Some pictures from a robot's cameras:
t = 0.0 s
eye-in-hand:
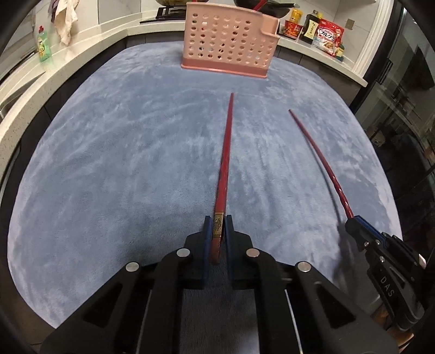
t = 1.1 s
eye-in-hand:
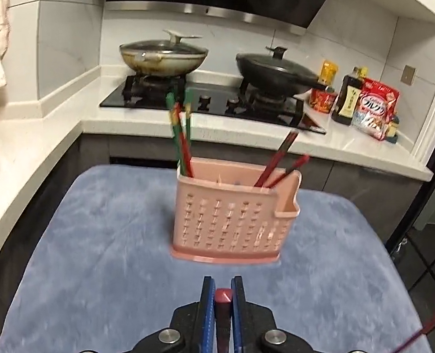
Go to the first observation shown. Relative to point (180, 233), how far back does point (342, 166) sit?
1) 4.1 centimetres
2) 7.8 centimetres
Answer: 2
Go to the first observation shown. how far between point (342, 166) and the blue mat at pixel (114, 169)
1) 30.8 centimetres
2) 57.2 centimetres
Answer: 1
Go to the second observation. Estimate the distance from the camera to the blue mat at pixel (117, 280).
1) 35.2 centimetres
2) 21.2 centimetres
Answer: 1
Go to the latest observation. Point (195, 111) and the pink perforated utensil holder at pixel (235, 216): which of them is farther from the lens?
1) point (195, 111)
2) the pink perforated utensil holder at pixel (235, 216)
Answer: 1
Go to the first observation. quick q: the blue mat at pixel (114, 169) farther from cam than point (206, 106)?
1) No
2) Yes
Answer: 1
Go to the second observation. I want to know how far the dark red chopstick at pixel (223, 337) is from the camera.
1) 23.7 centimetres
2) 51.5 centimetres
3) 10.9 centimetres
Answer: 3
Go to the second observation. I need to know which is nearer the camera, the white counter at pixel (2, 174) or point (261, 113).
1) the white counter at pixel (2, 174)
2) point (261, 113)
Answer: 1
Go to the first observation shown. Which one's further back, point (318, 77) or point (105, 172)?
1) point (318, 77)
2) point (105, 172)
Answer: 1
